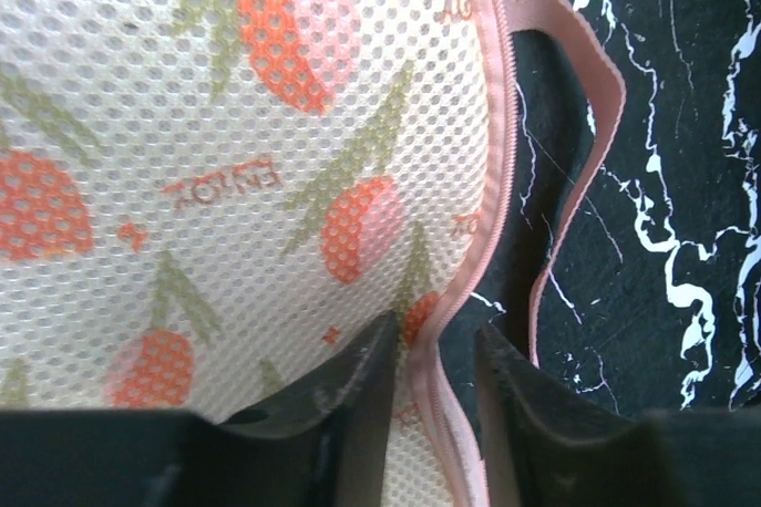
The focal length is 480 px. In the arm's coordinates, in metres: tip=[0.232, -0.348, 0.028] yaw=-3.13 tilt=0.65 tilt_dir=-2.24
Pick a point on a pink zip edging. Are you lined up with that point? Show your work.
Pink zip edging: at (495, 143)
Going straight down, the gripper lands at: (432, 330)
Error right in the image ≈ 0.014 m
Error up in the image ≈ 0.057 m
Image right, in the arm's axes = (cos(yaw), sin(yaw)) = (cos(-3.13), sin(-3.13)) = (-1.000, -0.012)
Image up, in the arm's axes = (-sin(yaw), cos(yaw)) = (0.012, -1.000)
Move = error right · image right + error up · image up = 0.014 · (-1.000, -0.012) + 0.057 · (0.012, -1.000) = (-0.013, -0.057) m
New position = tip + move = (0.232, -0.348) + (-0.013, -0.057) = (0.219, -0.405) m
Distance to move = √((-0.013)² + (-0.057)²) = 0.058 m
Lined up (within 0.02 m)? 0.058 ≥ 0.02, so no
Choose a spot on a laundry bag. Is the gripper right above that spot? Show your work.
Laundry bag: at (199, 187)
Going straight down, the gripper lands at: (432, 330)
Error right in the image ≈ -0.057 m
Error up in the image ≈ 0.052 m
Image right, in the arm's axes = (cos(yaw), sin(yaw)) = (cos(-3.13), sin(-3.13)) = (-1.000, -0.012)
Image up, in the arm's axes = (-sin(yaw), cos(yaw)) = (0.012, -1.000)
Move = error right · image right + error up · image up = -0.057 · (-1.000, -0.012) + 0.052 · (0.012, -1.000) = (0.058, -0.051) m
New position = tip + move = (0.232, -0.348) + (0.058, -0.051) = (0.290, -0.399) m
Distance to move = √(0.058² + (-0.051)²) = 0.077 m
Lined up (within 0.02 m)? 0.077 ≥ 0.02, so no
